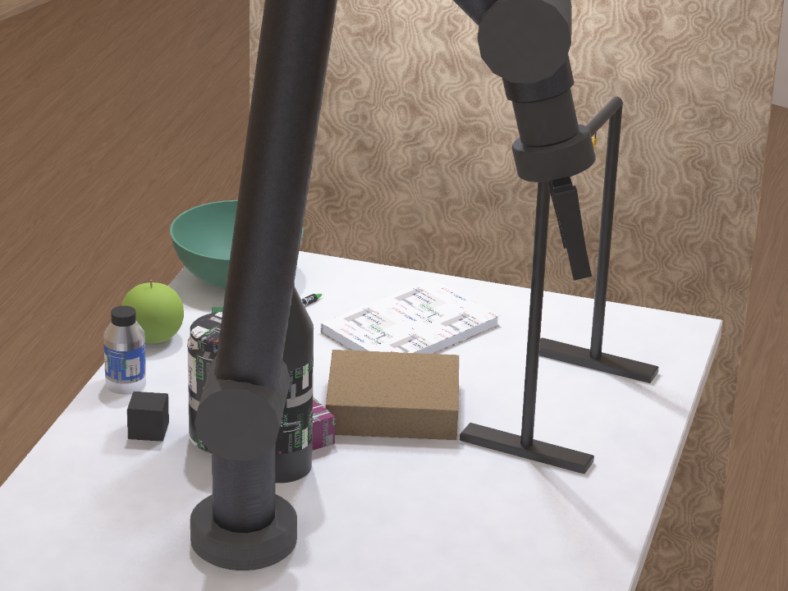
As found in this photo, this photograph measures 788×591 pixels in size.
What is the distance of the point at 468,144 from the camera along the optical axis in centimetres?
312.5

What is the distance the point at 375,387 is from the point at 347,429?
6.4cm

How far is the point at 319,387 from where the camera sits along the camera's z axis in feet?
8.951

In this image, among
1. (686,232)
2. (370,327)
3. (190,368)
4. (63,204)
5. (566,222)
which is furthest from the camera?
(63,204)

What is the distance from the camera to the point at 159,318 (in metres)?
2.770

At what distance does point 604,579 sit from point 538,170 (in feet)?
1.623

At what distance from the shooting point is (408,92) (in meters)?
3.116

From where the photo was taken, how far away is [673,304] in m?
3.147

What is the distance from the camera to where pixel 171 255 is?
15.207 ft

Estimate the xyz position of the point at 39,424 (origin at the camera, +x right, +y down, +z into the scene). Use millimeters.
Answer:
(-649, 237, 4030)

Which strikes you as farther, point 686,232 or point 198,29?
point 198,29

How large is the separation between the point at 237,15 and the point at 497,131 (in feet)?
9.416

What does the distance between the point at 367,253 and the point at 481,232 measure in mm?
183

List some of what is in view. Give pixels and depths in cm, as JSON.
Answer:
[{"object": "book", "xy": [411, 321], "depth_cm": 285.3}, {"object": "bottle", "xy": [124, 352], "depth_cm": 267.3}]

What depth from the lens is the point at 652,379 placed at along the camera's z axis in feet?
9.059

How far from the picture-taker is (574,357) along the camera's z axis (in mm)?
2792

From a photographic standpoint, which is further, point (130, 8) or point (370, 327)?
point (130, 8)

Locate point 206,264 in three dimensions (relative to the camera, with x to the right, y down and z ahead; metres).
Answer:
(-0.246, -0.040, 2.882)
